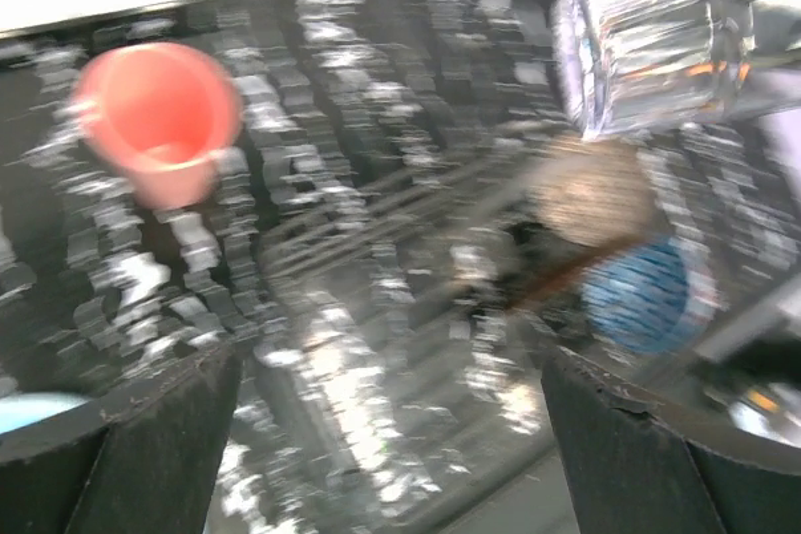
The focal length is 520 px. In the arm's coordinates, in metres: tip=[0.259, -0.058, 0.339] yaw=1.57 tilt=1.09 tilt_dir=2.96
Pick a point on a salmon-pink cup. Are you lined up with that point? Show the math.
Salmon-pink cup: at (156, 104)
Where the gripper would land if it went straight down: (273, 378)
Error right in the picture ≈ -0.105 m
Error up in the picture ≈ 0.198 m
Picture right, in the arm's axes = (cos(yaw), sin(yaw)) = (cos(1.57), sin(1.57)) = (0.001, 1.000)
Picture up, in the arm's axes = (-sin(yaw), cos(yaw)) = (-1.000, 0.001)
Move = error right × picture right + error up × picture up = -0.105 × (0.001, 1.000) + 0.198 × (-1.000, 0.001) = (-0.198, -0.105) m
Goal = tip + move = (0.259, -0.058) + (-0.198, -0.105) = (0.061, -0.163) m
Distance to move = √((-0.198)² + (-0.105)²) = 0.224 m
Lined up (within 0.02 m)? 0.224 ≥ 0.02, so no
